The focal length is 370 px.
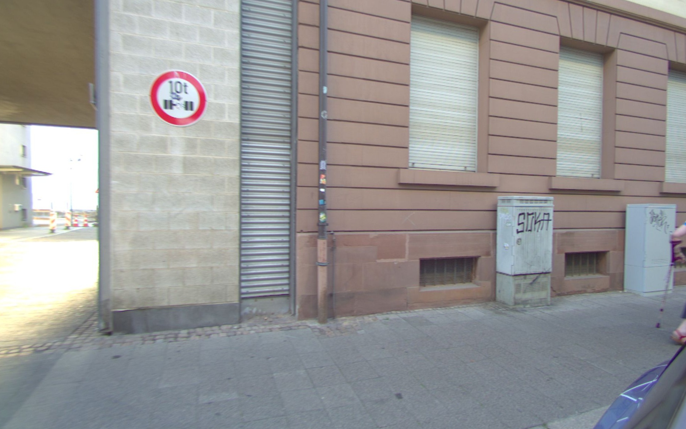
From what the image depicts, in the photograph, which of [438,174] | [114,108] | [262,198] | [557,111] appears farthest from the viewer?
[557,111]

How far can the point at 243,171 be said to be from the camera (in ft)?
14.8

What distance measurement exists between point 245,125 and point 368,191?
1.74m

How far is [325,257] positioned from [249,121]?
1857 mm

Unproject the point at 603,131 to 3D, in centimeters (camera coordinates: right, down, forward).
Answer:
(459, -140, 656)

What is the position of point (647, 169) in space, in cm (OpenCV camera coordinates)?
(542, -77, 667)

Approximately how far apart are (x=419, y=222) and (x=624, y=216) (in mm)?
4063

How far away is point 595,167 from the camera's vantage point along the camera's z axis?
258 inches

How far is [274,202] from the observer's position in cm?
456

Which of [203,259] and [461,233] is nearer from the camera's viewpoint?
[203,259]

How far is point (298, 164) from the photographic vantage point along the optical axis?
452cm

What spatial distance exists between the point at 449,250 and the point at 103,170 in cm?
432

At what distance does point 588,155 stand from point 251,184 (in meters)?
5.79

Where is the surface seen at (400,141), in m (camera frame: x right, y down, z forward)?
(0.77, -0.94, 4.91)

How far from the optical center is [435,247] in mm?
5103

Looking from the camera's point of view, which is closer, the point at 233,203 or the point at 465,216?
the point at 233,203

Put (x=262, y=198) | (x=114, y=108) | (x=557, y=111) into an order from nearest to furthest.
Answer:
1. (x=114, y=108)
2. (x=262, y=198)
3. (x=557, y=111)

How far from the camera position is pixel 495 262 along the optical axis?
5477 mm

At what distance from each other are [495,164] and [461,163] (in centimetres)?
48

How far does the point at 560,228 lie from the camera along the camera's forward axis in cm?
593

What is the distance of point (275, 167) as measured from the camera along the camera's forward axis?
463 cm

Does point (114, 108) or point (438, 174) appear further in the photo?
point (438, 174)

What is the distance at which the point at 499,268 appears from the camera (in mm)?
5429
